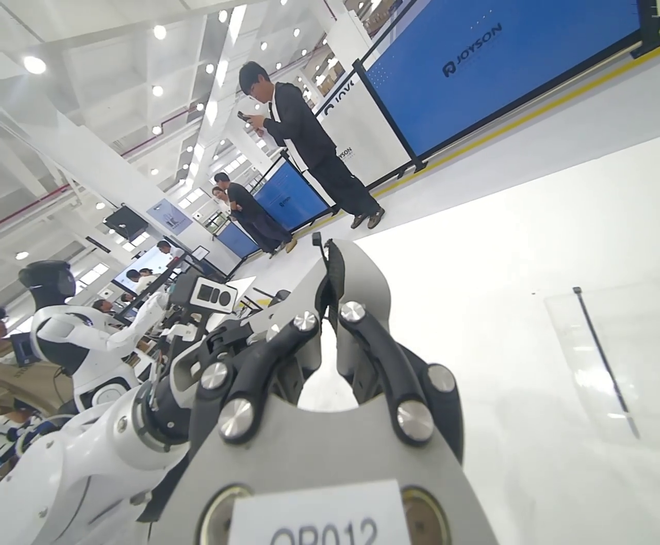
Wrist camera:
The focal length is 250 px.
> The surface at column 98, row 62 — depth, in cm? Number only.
334.3
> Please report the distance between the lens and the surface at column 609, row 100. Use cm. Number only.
126.1
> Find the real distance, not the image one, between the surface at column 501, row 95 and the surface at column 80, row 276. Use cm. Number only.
656.2
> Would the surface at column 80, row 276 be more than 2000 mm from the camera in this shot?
yes
